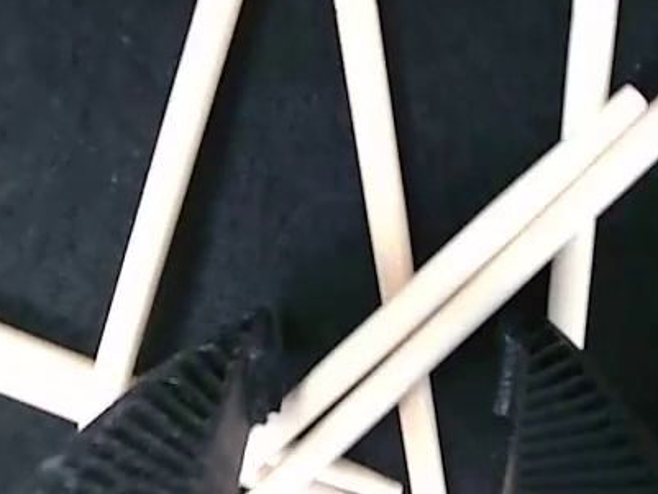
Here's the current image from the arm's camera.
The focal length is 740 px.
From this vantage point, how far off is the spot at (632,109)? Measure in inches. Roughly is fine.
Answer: 4 in
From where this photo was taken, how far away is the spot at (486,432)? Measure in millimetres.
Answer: 128 mm
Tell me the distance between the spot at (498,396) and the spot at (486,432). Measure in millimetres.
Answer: 8 mm
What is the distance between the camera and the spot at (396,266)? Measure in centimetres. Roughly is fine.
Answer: 12 cm
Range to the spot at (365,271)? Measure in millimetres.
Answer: 121 mm
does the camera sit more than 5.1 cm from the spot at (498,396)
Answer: yes
